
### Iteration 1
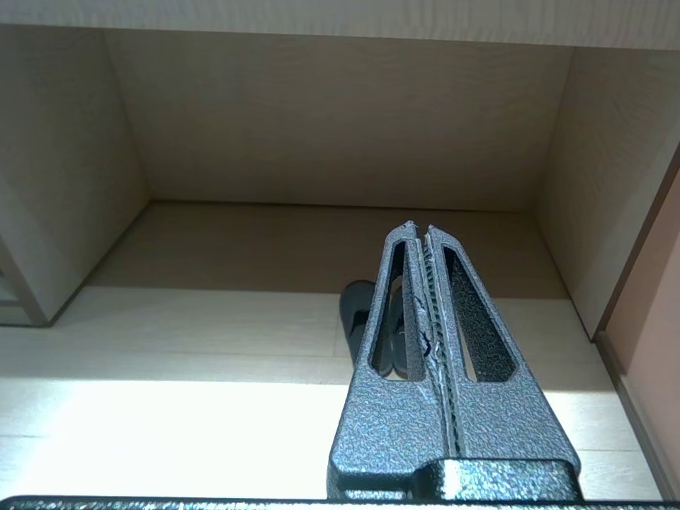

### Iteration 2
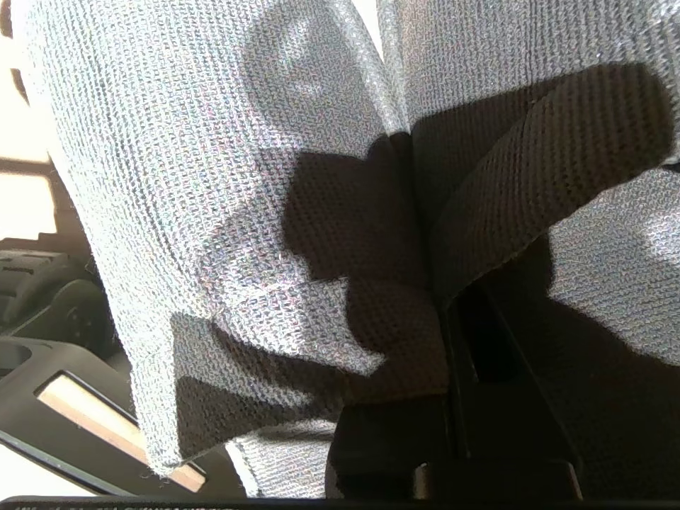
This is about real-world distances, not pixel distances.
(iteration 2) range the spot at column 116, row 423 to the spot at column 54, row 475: 4.7cm.
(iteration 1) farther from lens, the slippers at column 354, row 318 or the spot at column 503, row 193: The spot at column 503, row 193.
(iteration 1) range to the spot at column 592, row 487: 67.2cm.
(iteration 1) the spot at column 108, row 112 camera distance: 120.3cm.
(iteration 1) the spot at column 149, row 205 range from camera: 142.0cm.
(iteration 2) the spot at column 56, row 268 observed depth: 42.3cm.
